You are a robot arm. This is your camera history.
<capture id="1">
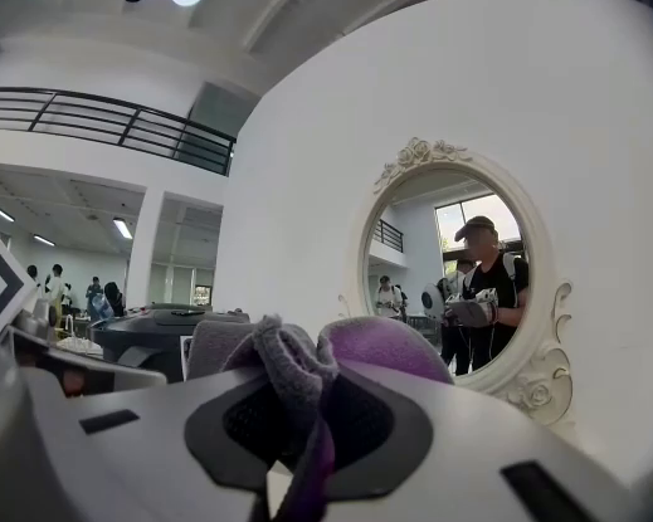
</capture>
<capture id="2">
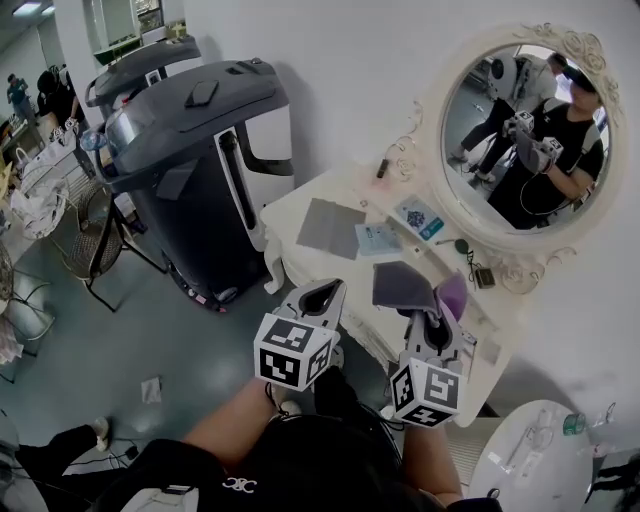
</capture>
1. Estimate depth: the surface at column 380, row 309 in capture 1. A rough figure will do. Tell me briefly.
Roughly 599 mm from the viewpoint.
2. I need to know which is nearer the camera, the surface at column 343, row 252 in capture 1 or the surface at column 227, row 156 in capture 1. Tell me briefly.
It's the surface at column 343, row 252 in capture 1.
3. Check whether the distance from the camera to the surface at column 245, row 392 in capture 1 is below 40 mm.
No
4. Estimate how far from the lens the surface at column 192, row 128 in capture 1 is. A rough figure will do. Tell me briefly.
2129 mm.
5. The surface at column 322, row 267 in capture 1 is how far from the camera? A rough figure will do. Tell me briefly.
747 mm.
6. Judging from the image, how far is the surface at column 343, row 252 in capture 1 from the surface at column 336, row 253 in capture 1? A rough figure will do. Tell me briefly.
They're about 36 mm apart.
